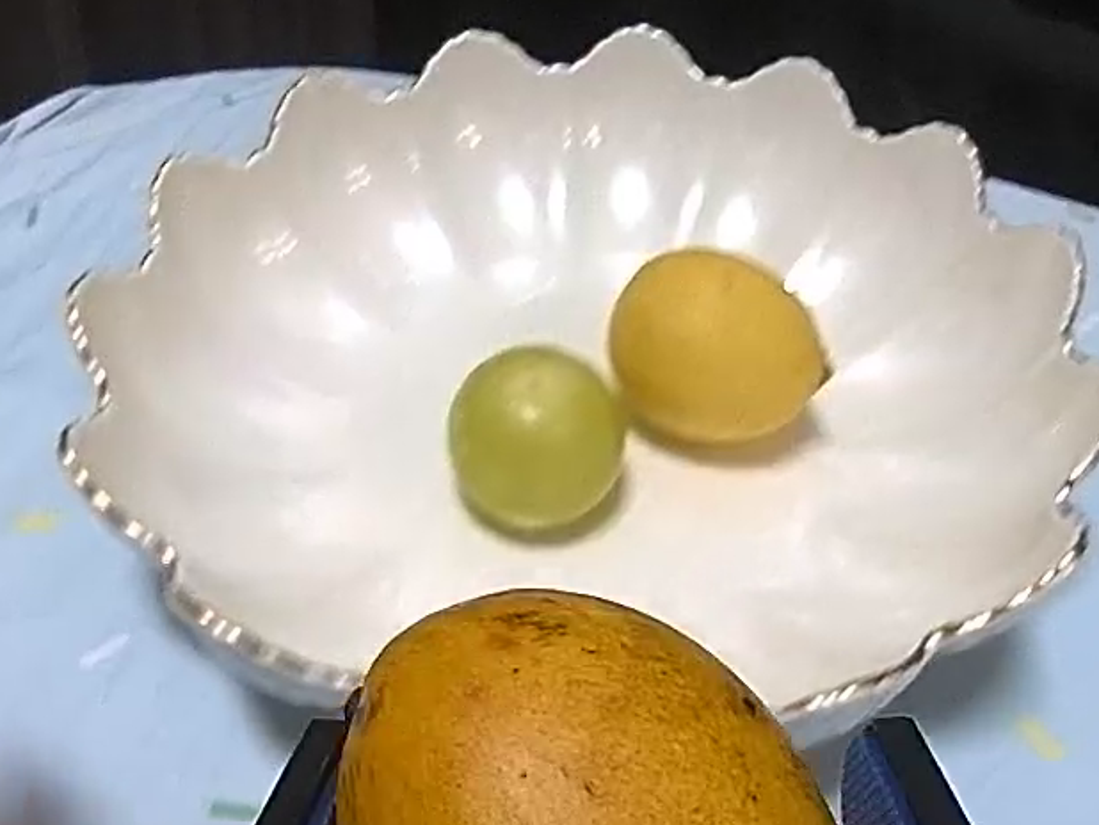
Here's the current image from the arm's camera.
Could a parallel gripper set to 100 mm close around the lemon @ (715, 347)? Yes
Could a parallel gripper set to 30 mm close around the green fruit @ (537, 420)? No
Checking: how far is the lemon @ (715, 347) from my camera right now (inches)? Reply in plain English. The distance between the lens and the lemon @ (715, 347) is 12 in.
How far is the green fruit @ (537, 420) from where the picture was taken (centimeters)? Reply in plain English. Seen from the camera, the green fruit @ (537, 420) lies at a depth of 28 cm.
